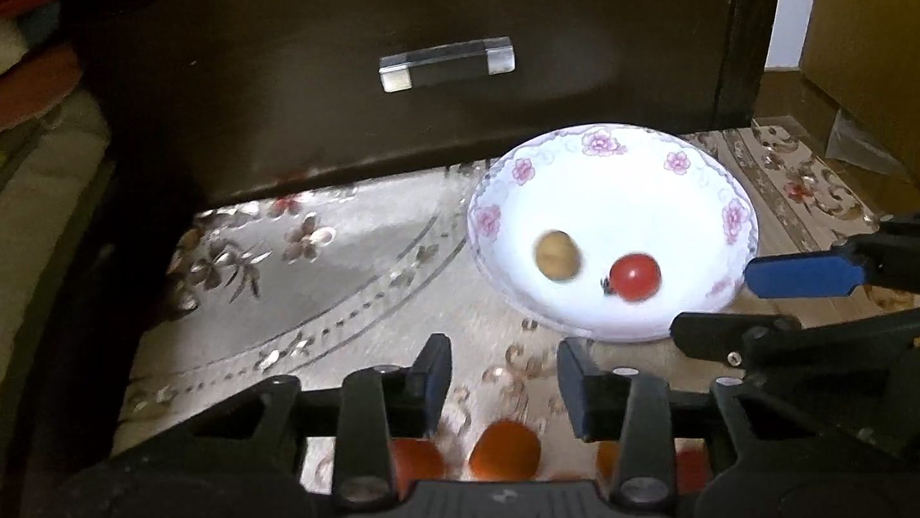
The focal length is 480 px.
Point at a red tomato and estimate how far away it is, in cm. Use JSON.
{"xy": [635, 278], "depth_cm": 25.4}
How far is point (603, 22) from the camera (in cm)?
30.8
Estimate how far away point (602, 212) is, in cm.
31.7
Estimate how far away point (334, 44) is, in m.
0.285
